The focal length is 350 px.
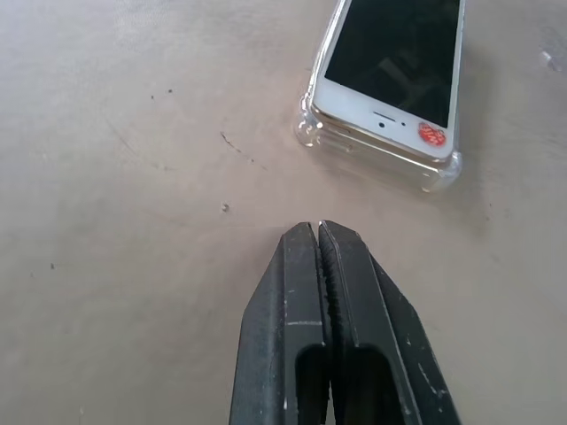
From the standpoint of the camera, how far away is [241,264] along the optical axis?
93 millimetres

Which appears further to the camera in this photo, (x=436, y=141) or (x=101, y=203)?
(x=436, y=141)

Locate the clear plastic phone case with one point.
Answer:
(313, 132)

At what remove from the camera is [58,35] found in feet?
0.383

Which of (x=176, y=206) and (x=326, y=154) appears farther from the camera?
(x=326, y=154)

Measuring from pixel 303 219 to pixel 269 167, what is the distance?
0.066 ft

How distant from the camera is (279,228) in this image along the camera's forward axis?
0.101m

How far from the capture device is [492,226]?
123 millimetres

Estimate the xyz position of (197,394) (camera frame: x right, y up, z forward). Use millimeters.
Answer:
(-19, -40, 76)

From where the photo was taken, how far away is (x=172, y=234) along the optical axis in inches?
3.65

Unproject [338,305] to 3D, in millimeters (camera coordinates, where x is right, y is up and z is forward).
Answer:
(10, -17, 64)

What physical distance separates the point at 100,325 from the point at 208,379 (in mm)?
28

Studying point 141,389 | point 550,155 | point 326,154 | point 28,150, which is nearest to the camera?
point 141,389

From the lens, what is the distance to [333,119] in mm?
115

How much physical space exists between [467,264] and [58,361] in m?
0.121

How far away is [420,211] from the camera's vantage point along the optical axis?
0.118 meters

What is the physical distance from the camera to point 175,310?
8.4cm
